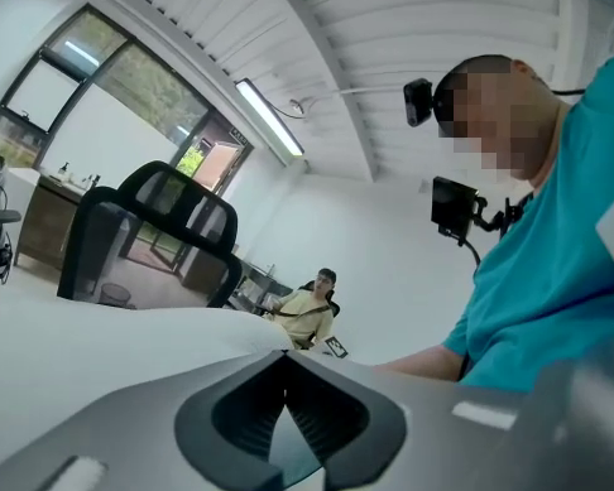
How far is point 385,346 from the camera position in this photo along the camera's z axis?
5.828 feet

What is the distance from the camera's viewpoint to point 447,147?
166.5cm

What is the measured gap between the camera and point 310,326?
162.8 cm

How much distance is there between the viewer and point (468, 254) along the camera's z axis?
1.76 metres

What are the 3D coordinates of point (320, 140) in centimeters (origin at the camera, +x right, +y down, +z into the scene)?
(21.0, -153.5, 264.3)

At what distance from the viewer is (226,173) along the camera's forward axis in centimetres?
299.6

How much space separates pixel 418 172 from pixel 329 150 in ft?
4.26

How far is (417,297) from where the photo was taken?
1850 millimetres

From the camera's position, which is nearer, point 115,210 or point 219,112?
point 115,210

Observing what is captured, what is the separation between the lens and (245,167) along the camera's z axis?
9.796ft

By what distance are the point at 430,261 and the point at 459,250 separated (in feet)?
1.16

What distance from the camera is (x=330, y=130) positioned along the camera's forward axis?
7.777ft

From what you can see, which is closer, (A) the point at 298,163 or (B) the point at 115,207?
(B) the point at 115,207

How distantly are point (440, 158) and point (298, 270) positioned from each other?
223.1 cm

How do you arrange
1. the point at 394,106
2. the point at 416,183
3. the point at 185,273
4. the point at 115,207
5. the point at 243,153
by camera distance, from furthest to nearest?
the point at 243,153 → the point at 416,183 → the point at 394,106 → the point at 185,273 → the point at 115,207

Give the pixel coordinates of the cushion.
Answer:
[39, 346]

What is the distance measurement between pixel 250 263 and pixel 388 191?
2393 mm

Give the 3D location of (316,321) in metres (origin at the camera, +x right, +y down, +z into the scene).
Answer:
(0.092, 0.684, 1.647)
